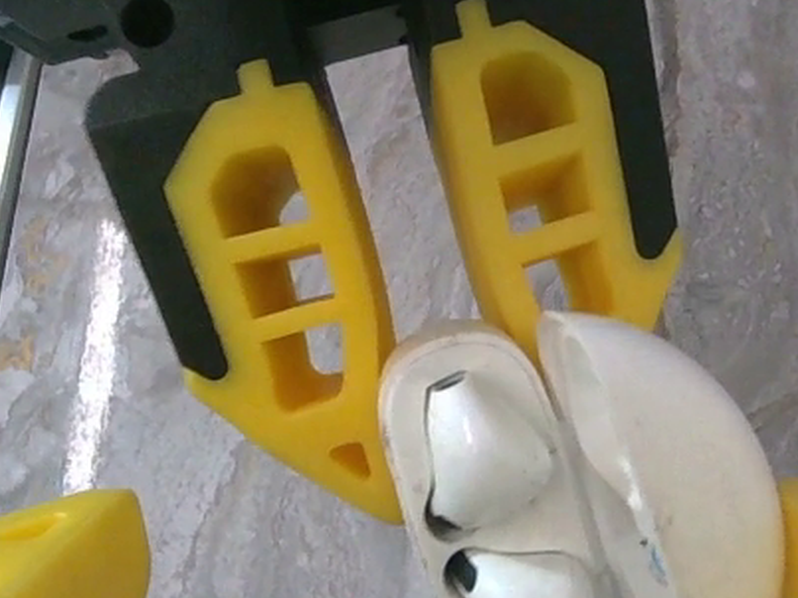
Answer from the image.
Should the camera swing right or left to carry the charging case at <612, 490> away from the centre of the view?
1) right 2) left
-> 2)
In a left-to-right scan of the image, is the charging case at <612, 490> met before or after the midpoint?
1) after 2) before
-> 1)
